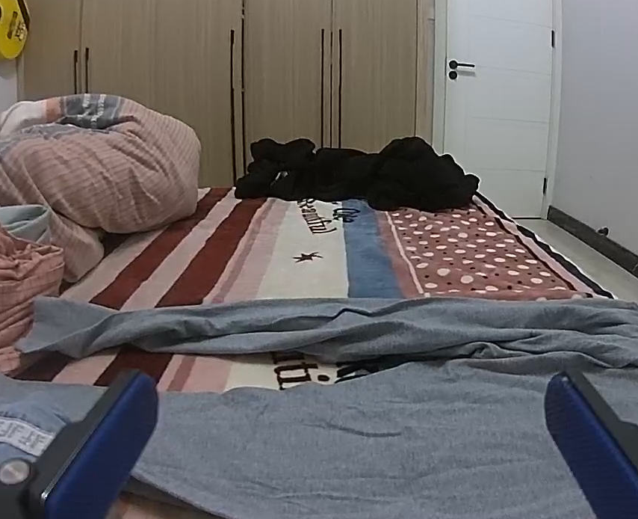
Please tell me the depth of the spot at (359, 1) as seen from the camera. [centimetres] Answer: About 190.6 cm.
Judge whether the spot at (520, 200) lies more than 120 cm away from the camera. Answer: Yes.
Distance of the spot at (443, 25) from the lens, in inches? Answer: About 97.0 in.
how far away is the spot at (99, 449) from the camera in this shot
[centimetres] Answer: About 8.6 cm.
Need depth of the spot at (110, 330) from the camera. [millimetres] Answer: About 524 mm.
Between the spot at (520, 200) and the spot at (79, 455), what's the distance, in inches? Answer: About 124.9 in.
